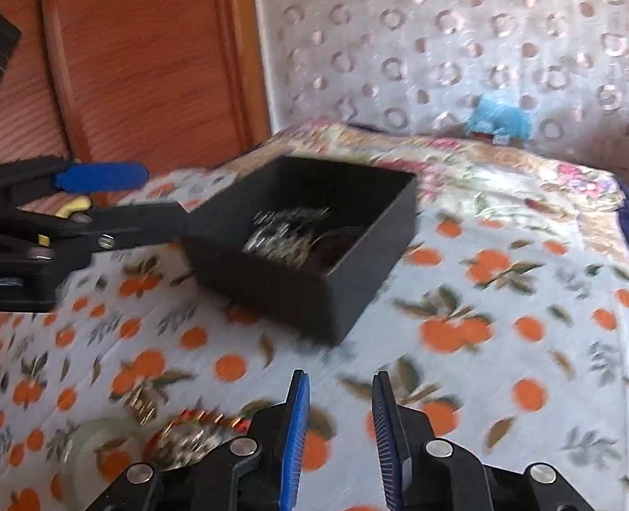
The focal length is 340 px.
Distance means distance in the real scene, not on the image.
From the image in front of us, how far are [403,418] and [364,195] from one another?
0.20 meters

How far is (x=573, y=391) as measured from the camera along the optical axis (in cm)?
13.8

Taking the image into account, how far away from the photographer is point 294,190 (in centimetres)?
29.9

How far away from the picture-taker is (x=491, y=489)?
58 millimetres

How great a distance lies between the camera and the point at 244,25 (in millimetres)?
1803

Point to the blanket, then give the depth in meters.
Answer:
[537,340], 0.170 meters

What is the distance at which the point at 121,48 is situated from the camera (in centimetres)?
77.1

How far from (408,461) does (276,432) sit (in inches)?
1.38

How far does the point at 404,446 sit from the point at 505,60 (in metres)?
2.06

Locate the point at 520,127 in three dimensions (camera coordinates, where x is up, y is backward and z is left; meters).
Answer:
(0.743, -1.544, -1.097)

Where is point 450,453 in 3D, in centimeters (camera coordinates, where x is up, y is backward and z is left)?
(-4.7, -6.8, -3.2)

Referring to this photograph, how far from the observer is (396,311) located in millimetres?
207

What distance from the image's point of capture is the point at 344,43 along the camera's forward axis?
181.0 cm

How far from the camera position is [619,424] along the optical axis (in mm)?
113

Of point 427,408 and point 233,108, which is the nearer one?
point 427,408

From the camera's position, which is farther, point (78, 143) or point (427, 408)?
point (78, 143)

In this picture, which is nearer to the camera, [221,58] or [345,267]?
[345,267]

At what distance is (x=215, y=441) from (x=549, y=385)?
0.597 ft
